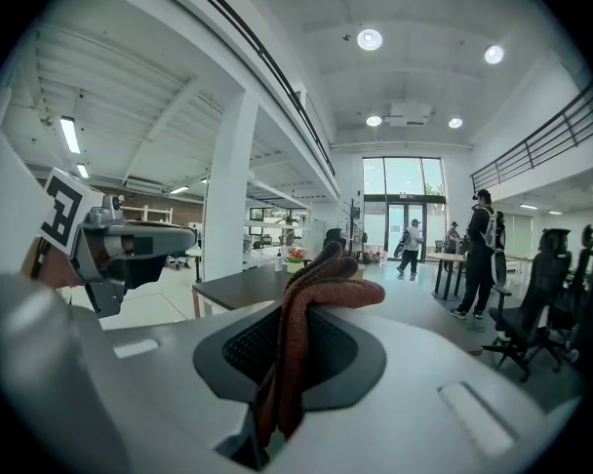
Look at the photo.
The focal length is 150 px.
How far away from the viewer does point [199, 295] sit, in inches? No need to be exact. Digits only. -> 25
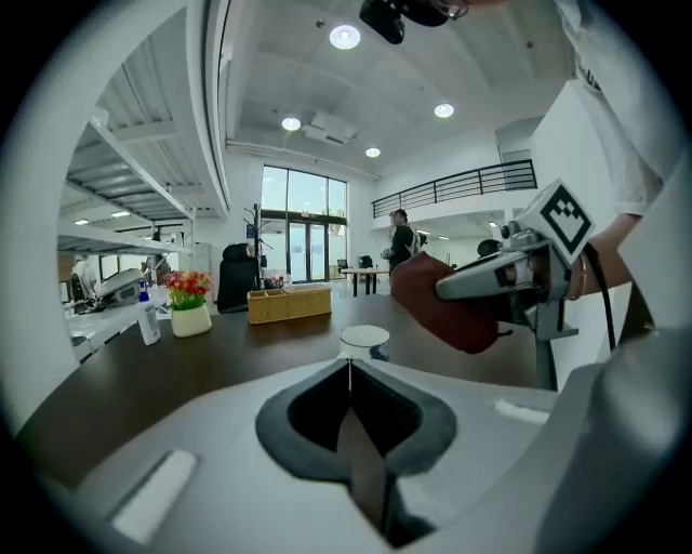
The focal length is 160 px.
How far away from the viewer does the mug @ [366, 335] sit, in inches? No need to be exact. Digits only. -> 10
